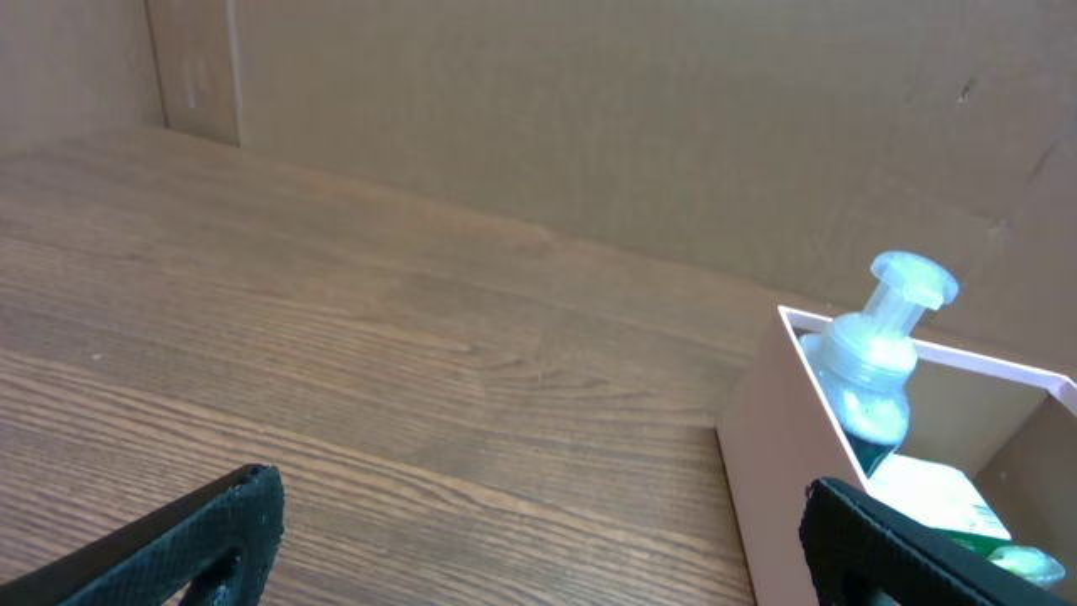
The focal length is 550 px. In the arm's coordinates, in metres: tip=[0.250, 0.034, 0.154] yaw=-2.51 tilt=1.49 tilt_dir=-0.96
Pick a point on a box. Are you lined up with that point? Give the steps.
Box: pixel (993, 426)
Spot straight below the gripper: below the image
Offset right in the image ≈ 0.327 m
Offset up in the image ≈ 0.200 m
Image right, in the arm's axes = (cos(yaw), sin(yaw)) = (cos(-2.51), sin(-2.51)) = (-0.807, -0.590)
Image up, in the arm's axes = (-sin(yaw), cos(yaw)) = (0.590, -0.807)
Move = offset right × image right + offset up × image up = 0.327 × (-0.807, -0.590) + 0.200 × (0.590, -0.807) = (-0.146, -0.354) m
New position = tip + move = (0.250, 0.034) + (-0.146, -0.354) = (0.104, -0.320) m
Distance to move = √((-0.146)² + (-0.354)²) = 0.383 m
Lined up (within 0.02 m)? 0.383 ≥ 0.02, so no
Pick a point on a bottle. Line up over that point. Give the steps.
Bottle: pixel (862, 354)
Spot straight below the gripper: below the image
Offset right in the image ≈ 0.167 m
Offset up in the image ≈ 0.147 m
Image right, in the arm's axes = (cos(yaw), sin(yaw)) = (cos(-2.51), sin(-2.51)) = (-0.807, -0.590)
Image up, in the arm's axes = (-sin(yaw), cos(yaw)) = (0.590, -0.807)
Move = offset right × image right + offset up × image up = 0.167 × (-0.807, -0.590) + 0.147 × (0.590, -0.807) = (-0.048, -0.217) m
New position = tip + move = (0.250, 0.034) + (-0.048, -0.217) = (0.202, -0.183) m
Distance to move = √((-0.048)² + (-0.217)²) = 0.222 m
Lined up before moving (within 0.02 m)? 0.222 ≥ 0.02, so no
